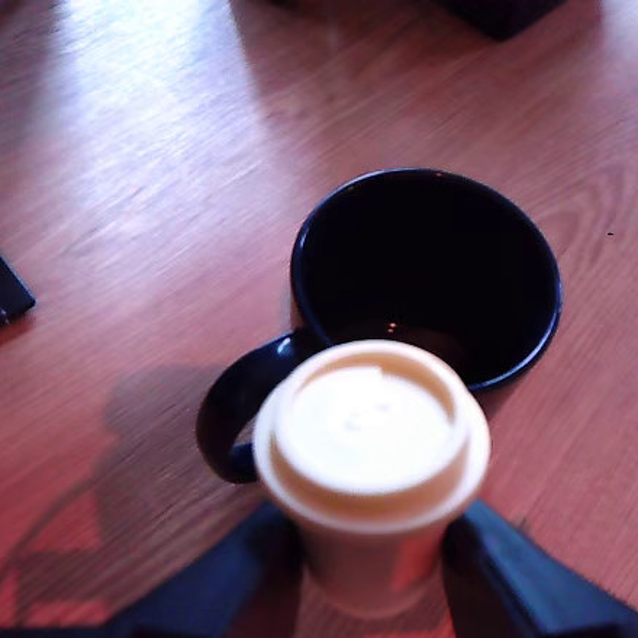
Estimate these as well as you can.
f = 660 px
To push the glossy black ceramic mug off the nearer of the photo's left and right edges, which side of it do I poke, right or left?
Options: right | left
left
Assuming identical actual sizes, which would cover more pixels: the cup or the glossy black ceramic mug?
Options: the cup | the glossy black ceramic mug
the cup
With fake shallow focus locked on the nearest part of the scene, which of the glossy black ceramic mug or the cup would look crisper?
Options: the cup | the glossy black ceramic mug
the cup
